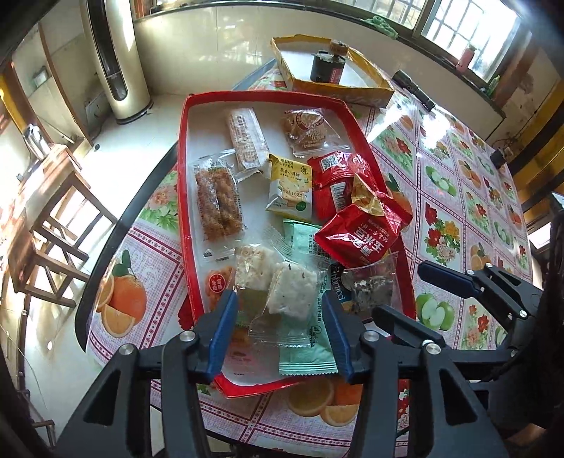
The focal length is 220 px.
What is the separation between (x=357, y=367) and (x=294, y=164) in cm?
17.8

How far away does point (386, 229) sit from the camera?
0.160 m

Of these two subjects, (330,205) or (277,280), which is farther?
(330,205)

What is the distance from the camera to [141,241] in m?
0.180

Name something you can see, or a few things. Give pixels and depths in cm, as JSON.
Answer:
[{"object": "white rice cake", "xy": [290, 294], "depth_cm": 14.1}, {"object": "tabletop", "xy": [454, 197], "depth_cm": 30.4}, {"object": "glossy red plastic tray", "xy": [184, 197], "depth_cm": 17.0}]

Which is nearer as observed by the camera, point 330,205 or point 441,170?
point 330,205

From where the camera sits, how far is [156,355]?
6.8 centimetres

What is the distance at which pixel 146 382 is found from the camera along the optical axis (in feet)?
0.200

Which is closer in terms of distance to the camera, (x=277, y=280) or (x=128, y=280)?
(x=277, y=280)

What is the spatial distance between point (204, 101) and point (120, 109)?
1.765 metres

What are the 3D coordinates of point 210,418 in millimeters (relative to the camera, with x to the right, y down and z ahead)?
(-66, 172, 147)

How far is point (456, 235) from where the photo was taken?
0.901 feet

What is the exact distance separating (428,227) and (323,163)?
19.7 centimetres

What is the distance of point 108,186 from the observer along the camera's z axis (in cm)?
105.1

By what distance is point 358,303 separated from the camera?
159 mm

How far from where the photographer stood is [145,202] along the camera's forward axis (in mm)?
220

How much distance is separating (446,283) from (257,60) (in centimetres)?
160.4

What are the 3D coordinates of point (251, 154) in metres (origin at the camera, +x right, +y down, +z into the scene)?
(-0.027, -0.081, 0.197)
